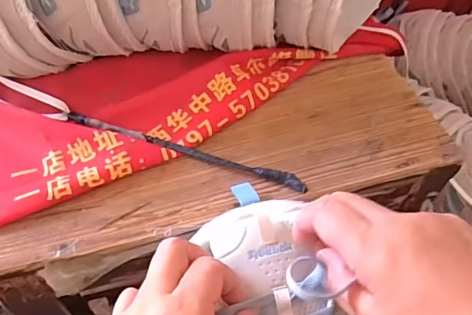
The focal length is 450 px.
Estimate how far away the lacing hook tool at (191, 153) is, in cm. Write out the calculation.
Edge pixels: (69, 113), (306, 186)
Physical size parallel to the image plane ≈ 22.3 cm
Apparent size = √((306 − 69)² + (186 − 113)²) = 248 px
Distance from the camera = focal length × physical size / apparent size = 450 × 22.3 / 248 = 40.5 cm
